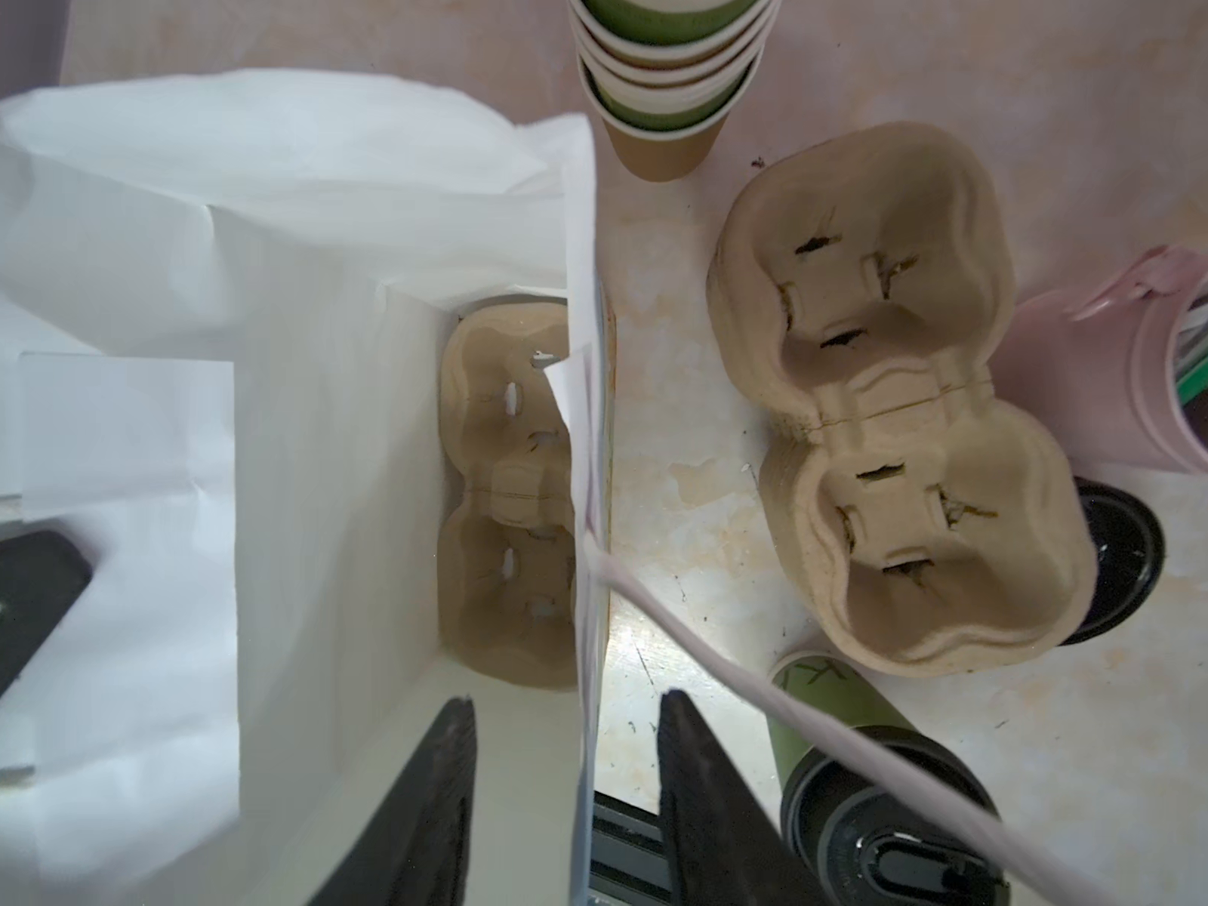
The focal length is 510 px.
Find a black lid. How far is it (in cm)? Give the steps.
Pixel: (1125, 530)
Edge pixels: (1110, 629), (1122, 491)
Apparent span = √((1122 - 1110)² + (629 - 491)²) = 139 px
Actual span ≈ 7.5 cm
Depth = focal length · actual span / apparent span = 510 · 7.5 / 139 = 27.5 cm
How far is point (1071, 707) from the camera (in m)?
0.308
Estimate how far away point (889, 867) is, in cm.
21.2
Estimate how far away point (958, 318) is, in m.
0.214
